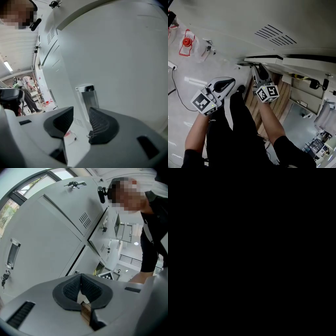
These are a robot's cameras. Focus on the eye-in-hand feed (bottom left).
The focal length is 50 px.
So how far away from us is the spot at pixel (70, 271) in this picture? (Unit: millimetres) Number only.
251

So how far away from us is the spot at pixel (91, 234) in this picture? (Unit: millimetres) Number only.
304

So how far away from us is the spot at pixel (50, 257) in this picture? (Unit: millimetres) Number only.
168

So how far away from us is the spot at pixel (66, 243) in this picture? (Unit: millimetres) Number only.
206

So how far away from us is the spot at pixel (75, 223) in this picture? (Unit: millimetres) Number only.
204

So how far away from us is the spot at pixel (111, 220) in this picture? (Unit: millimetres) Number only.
453

